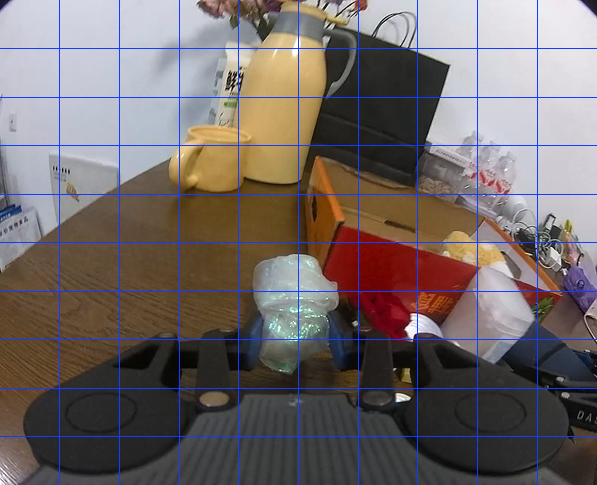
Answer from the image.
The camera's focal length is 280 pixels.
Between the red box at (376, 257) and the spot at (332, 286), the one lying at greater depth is the red box at (376, 257).
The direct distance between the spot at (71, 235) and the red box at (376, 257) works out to 29.7 centimetres.
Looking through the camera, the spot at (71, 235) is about 22.1 centimetres away.
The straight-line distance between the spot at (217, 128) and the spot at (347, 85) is 28.3 centimetres.
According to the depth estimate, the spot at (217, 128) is 40.1 centimetres from the camera.
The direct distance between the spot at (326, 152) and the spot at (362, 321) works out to 44.8 centimetres.
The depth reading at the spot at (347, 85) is 48.9 centimetres.
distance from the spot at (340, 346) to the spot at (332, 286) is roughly 5.9 centimetres
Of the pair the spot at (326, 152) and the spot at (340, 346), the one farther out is the spot at (326, 152).
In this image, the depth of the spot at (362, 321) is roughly 18.7 centimetres.
